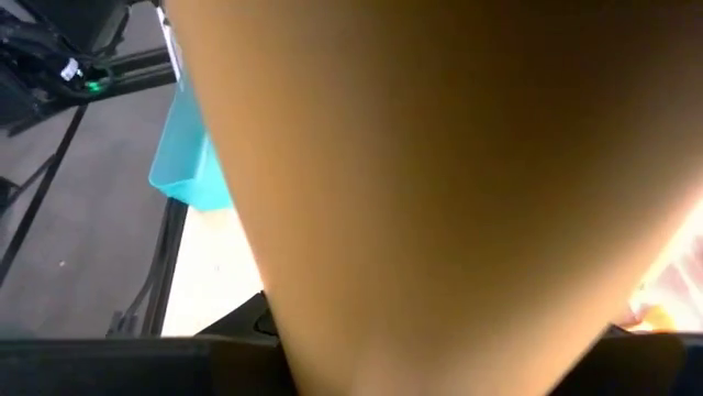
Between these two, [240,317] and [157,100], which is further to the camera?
[157,100]

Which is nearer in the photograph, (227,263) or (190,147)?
(227,263)

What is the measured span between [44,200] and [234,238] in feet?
6.412

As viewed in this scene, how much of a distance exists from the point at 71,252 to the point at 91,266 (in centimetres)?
15.5

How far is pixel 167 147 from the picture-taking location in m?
0.382

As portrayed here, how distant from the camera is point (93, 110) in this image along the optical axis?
6.699 feet

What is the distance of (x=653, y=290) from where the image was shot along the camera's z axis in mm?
271

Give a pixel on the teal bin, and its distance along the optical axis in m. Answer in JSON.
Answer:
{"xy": [188, 165], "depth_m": 0.418}

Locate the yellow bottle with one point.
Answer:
[441,188]

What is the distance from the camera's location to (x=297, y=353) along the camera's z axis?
0.207 feet

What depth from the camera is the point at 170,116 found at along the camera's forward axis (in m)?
0.399

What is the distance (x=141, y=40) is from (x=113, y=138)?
882 mm

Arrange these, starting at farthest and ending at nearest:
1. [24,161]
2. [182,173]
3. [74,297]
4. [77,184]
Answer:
[24,161] > [77,184] > [74,297] > [182,173]

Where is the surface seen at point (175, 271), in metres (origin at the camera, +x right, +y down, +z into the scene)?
(-0.192, 0.077, 0.370)

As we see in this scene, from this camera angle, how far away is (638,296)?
0.271 m

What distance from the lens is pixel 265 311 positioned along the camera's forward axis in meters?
0.065

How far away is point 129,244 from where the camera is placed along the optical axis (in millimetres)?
1474

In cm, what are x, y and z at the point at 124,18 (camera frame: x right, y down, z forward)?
(-171.5, -131.2, 257.3)

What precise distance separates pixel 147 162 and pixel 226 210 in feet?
5.231
